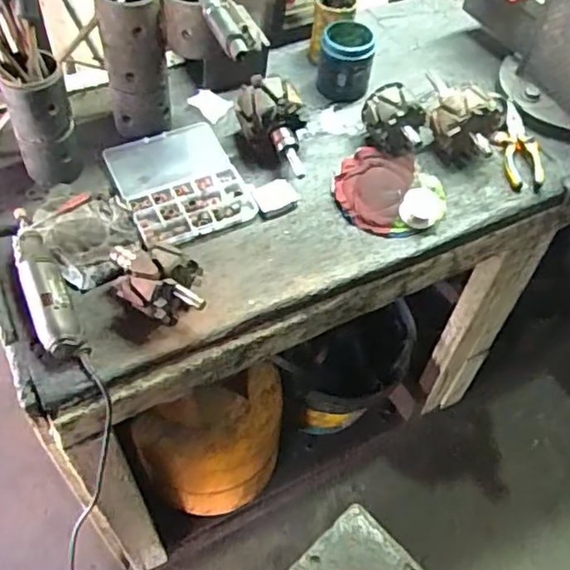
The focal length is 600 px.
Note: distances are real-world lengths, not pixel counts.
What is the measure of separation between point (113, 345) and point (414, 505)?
43.13 inches

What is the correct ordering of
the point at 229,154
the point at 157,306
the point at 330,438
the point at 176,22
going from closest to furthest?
the point at 157,306
the point at 176,22
the point at 229,154
the point at 330,438

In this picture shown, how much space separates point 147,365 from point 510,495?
1252mm

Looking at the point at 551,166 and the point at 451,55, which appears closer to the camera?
the point at 551,166

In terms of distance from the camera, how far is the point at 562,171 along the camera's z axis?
1016 mm

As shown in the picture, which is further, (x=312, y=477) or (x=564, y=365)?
(x=564, y=365)

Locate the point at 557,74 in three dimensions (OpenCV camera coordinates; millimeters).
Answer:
(471, -365, 1040)

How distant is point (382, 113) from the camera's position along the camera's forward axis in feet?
3.137

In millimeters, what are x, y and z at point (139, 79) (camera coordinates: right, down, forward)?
(-213, -301, 878)

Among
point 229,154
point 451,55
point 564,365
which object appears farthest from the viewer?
point 564,365

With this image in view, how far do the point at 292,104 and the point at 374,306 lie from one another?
0.329 m

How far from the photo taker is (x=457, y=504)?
1.586 metres

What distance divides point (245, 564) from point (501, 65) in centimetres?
124.3

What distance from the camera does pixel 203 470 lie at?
1.091 meters

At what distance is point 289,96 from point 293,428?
32.63 inches

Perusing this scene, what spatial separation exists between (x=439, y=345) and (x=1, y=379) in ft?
4.137

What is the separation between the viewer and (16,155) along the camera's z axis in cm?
93.0

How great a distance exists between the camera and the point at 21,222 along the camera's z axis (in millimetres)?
845

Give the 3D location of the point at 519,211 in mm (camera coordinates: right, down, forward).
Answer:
(374, -117, 960)

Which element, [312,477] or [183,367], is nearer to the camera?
[183,367]

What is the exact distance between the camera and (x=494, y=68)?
1.199 meters

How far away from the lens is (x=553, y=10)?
0.998 m

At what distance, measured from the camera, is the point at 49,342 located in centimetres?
70.9
